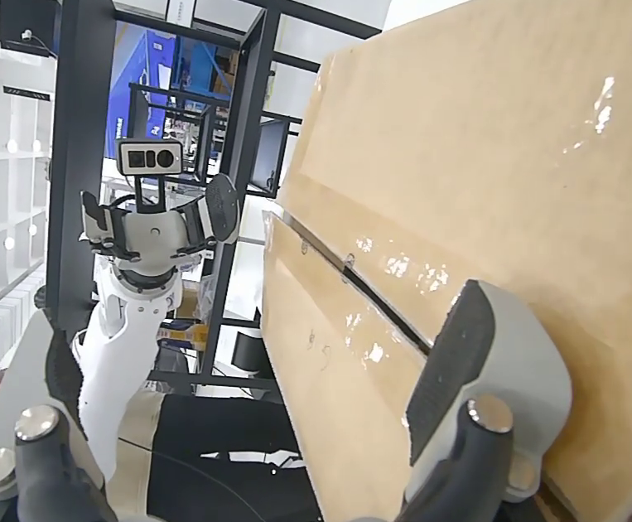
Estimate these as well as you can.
Operator: Compared with the spot at (201,438), is the spot at (539,196) closer to the camera?
A) Yes
B) No
Robot: A
Operator: Distance, the spot at (460,410) to the spot at (201,438)?
A) 1071 mm
B) 597 mm
Robot: A
Operator: I need to know: is the spot at (576,69) nearer the camera than the spot at (486,31) is?
A) Yes
B) No
Robot: A
Operator: What distance is there between the spot at (576,69) and the spot at (486,31)?
A) 43 mm
B) 24 mm
Robot: A
Operator: please estimate depth for the spot at (131,491)
A) 3797 mm
B) 2280 mm
C) 822 mm
D) 1369 mm
Robot: C
Operator: Depth reading at the spot at (460,410)?
A) 165 mm
B) 74 mm
C) 111 mm
D) 245 mm
Robot: B
Operator: How far does the spot at (382,70) lie from the point of view of this shot?
A) 196 mm
B) 96 mm
C) 280 mm
D) 137 mm
Robot: A
